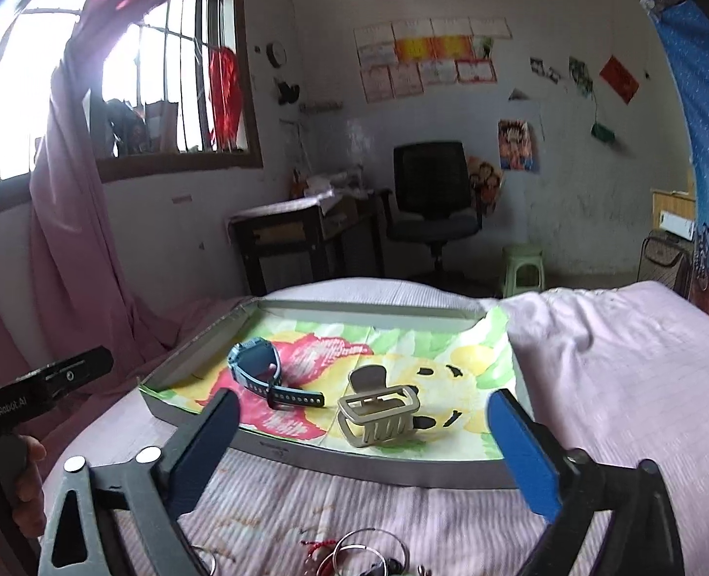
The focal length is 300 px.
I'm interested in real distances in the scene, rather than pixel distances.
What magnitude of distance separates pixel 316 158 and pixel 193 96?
1107mm

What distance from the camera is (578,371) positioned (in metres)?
0.270

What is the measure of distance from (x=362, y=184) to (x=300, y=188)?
53.4 centimetres

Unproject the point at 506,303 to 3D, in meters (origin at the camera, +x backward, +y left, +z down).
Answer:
(-0.534, -0.295, 0.028)

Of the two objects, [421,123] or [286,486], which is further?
[421,123]

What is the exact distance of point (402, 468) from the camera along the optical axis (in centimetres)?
16.8

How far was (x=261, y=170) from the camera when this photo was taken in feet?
4.548

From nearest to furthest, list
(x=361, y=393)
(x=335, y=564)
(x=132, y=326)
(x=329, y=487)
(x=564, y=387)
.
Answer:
(x=335, y=564) → (x=329, y=487) → (x=361, y=393) → (x=564, y=387) → (x=132, y=326)

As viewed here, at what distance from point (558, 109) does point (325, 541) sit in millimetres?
2471

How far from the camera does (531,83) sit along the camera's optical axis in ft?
4.911

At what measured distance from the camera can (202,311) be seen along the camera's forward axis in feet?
2.823

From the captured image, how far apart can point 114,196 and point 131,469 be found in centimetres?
89.8

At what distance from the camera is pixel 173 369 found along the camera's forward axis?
0.285 meters

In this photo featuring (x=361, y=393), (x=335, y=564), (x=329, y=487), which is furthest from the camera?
(x=361, y=393)

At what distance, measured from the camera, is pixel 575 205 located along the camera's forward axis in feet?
5.592

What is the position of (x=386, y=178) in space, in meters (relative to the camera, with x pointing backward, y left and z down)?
(-2.010, -0.219, -0.765)

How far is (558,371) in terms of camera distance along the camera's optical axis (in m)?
0.285

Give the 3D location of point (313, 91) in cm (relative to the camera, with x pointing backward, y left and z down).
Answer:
(-191.4, 31.5, -149.0)

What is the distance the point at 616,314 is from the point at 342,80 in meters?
2.226

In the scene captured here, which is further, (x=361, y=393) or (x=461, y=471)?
(x=361, y=393)

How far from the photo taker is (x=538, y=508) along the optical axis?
0.053 meters

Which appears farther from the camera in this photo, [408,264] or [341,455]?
[408,264]

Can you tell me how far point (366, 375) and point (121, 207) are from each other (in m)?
0.850
